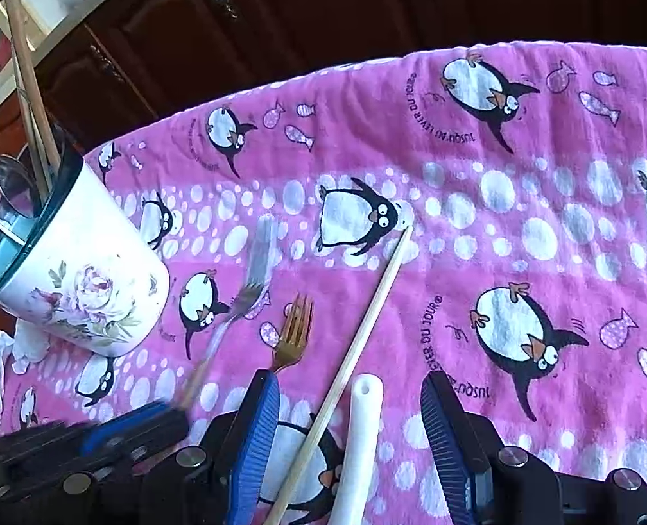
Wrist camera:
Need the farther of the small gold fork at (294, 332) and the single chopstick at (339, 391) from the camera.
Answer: That would be the small gold fork.
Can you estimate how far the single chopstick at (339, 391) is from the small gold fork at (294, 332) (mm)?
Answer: Estimated: 45 mm.
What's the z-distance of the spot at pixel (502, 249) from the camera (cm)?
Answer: That's 18.3 cm.
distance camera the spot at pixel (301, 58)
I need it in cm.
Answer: Somewhere near 81.8 cm.
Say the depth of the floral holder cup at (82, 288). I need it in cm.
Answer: Roughly 21.1 cm.
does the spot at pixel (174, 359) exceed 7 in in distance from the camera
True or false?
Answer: True
